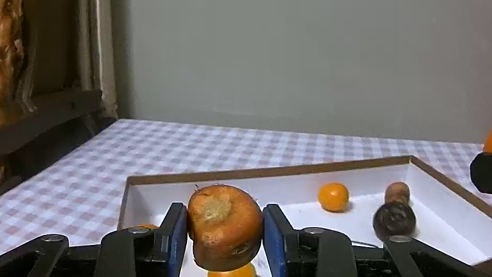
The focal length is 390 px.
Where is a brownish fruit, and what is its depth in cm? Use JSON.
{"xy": [224, 219], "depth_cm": 13.9}
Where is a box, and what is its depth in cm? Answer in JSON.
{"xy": [457, 224], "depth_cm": 33.8}
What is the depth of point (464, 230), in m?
0.325
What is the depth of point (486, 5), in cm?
55.2
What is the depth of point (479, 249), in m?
0.300
